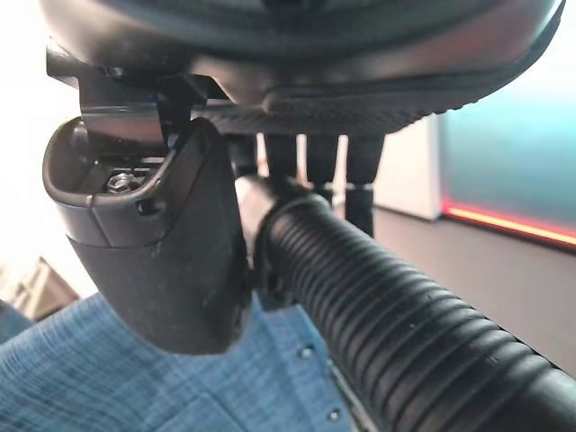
Say the depth of pixel (298, 274). Round it.
Answer: around 3 inches
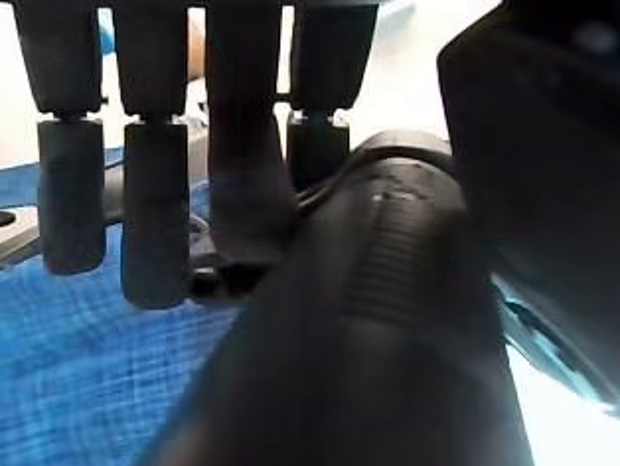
Say the depth of pixel (591, 233). Round it.
Answer: around 3 inches
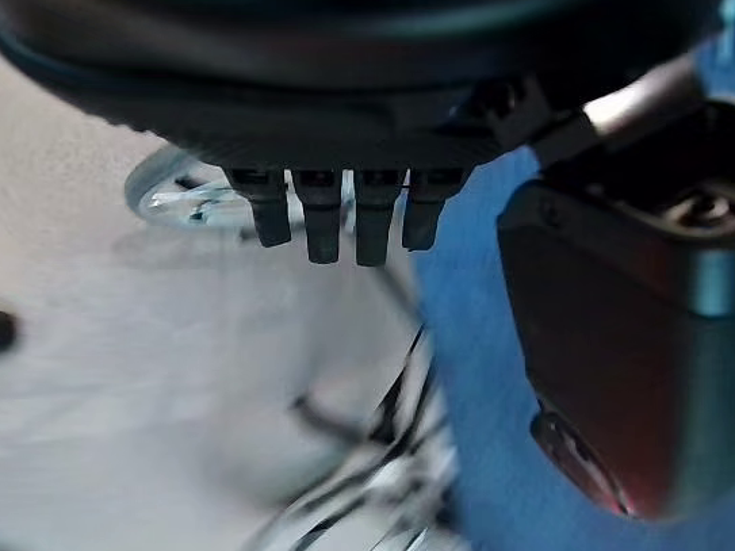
Say the depth of pixel (52, 291). Round it.
Answer: around 20 inches
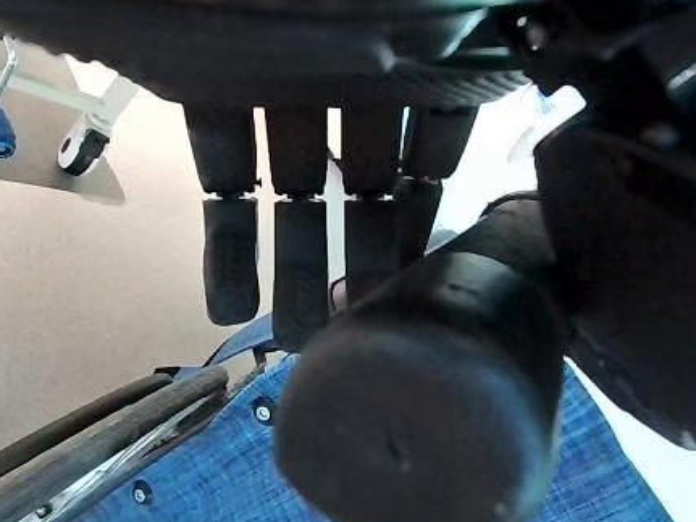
Say the depth of pixel (467, 374). Round it.
Answer: around 2 inches
